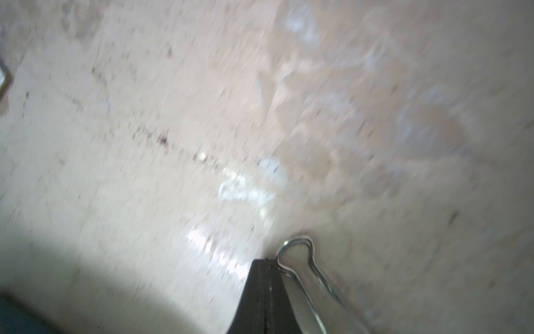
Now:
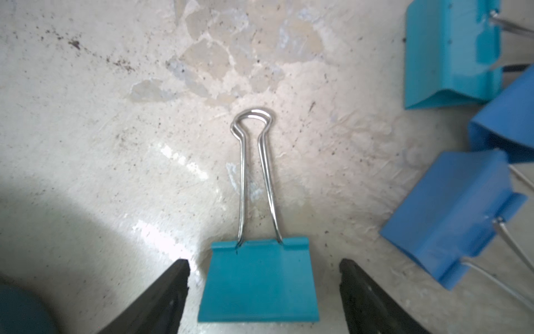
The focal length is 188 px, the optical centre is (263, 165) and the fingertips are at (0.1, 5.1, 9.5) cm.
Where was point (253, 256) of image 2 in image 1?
out of view
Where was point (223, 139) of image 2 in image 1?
[329, 251]
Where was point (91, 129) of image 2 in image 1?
[183, 228]
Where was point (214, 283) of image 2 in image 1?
out of view
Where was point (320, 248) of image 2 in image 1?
out of view
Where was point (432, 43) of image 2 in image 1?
out of view
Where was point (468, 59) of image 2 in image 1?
out of view
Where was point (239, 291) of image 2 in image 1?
out of view
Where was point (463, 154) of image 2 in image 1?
out of view
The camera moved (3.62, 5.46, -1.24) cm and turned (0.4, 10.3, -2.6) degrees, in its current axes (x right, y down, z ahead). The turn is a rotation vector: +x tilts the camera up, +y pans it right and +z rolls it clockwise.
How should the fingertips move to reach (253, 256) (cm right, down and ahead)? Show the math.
Match in image 1: out of view, so can't triangulate
Depth ≈ 9.5 cm
Right of the camera ≈ -0.5 cm
Down from the camera ≈ 4.3 cm
From the fingertips = (right, down, depth) - fingertips = (-0.5, 4.3, 9.5) - (0.1, 5.1, 9.5) = (-0.6, -0.8, 0.0) cm
Would the fingertips close on that exact spot? yes
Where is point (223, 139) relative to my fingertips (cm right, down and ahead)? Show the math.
Match in image 1: (329, 251)
Lens distortion: small
Corrected for the turn = (329, 251) rotated by (-0.4, -10.3, 2.6) degrees = (289, 251)
Shift in y = 251 - 139 = 112 px
Pixels from centre = 251 - 165 = 86 px
Depth = (focal length * move down - pixels from centre * move ahead) / shift = (188 * 5.46 - 86 * (-1.24)) / 112 = (1026.48 - (-106.64)) / 112 = 1133.12 / 112 = 10.1 cm
Right of the camera = (x - centre x) * depth / focal length = (223 - 263) * 10.1 / 188 = -2.1 cm
Down from the camera = (y - centre y) * depth / focal length = (139 - 165) * 10.1 / 188 = -1.4 cm
From the fingertips = (right, down, depth) - fingertips = (-2.1, -1.4, 10.1) - (0.1, 5.1, 9.5) = (-2.2, -6.5, 0.6) cm
Would the fingertips close on that exact spot? no
